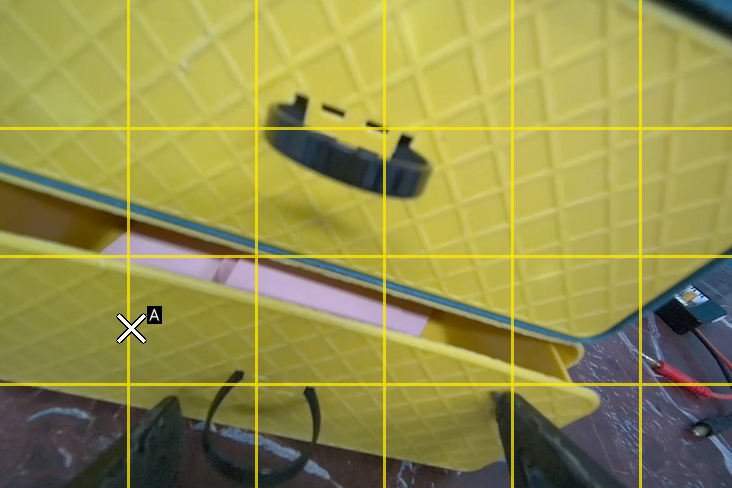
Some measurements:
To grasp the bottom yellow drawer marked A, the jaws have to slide left.
